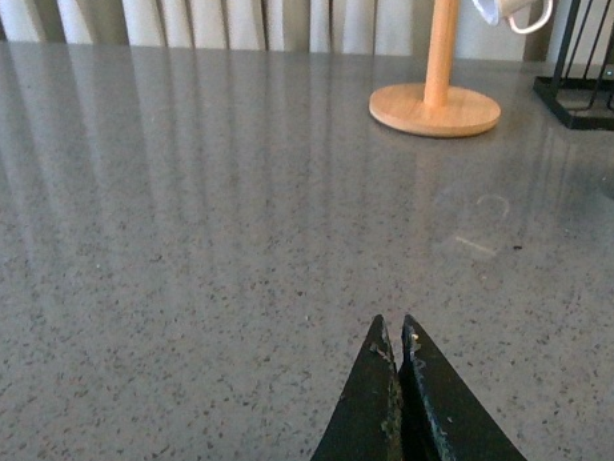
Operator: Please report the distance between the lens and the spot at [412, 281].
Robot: Approximately 291 mm
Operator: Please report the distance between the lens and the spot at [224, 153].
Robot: Approximately 434 mm
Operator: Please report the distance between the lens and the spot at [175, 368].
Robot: Approximately 237 mm
